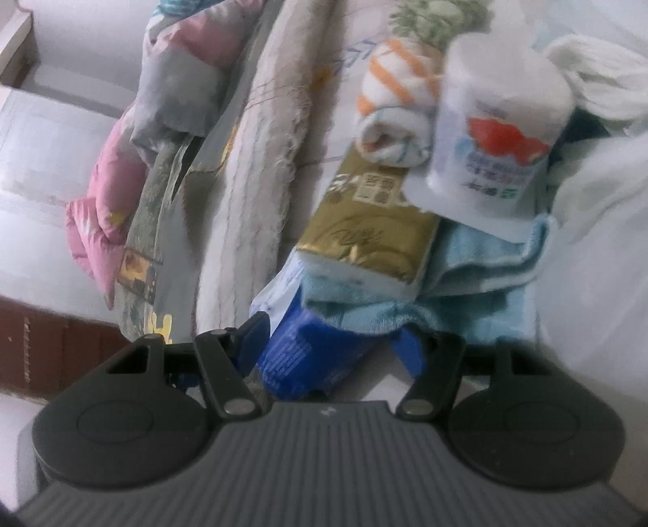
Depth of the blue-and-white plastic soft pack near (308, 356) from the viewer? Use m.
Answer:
0.137
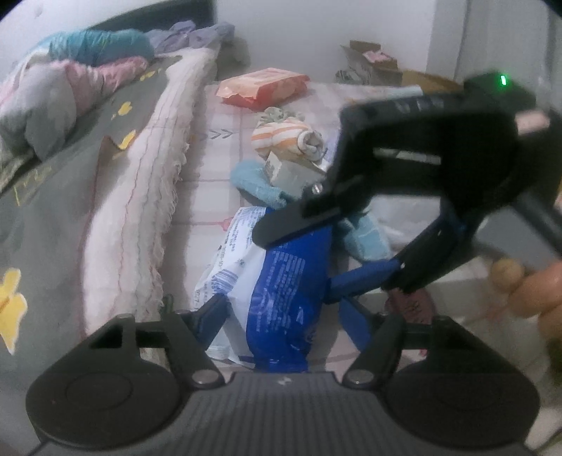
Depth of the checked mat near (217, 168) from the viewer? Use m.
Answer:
0.321
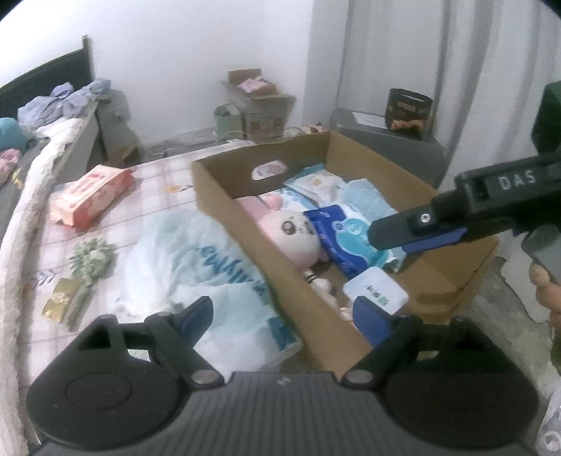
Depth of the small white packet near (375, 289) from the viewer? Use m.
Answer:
0.271
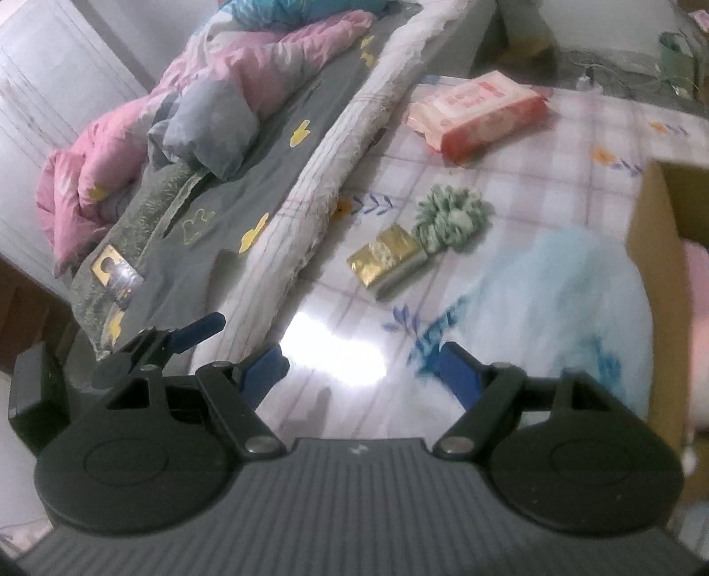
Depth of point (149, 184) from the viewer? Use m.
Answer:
0.671
